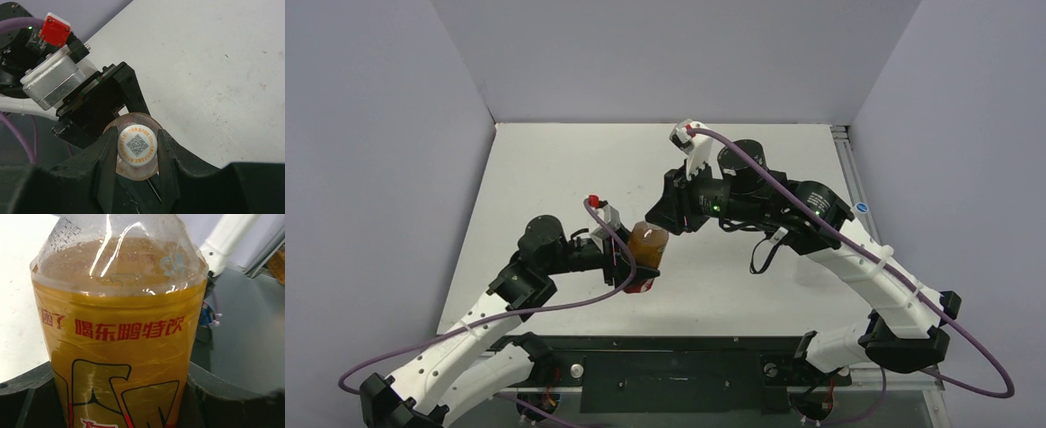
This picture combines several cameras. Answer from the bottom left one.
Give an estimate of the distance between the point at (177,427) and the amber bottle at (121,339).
Approx. 6.3 centimetres
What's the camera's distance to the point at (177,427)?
Approx. 10.1 centimetres
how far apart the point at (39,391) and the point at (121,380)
Approx. 3.0 centimetres
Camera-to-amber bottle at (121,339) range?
Approx. 6.4 centimetres
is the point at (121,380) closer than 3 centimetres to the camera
No
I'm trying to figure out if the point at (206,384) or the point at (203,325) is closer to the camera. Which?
The point at (206,384)
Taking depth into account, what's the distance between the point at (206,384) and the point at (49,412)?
Approx. 6.2 centimetres
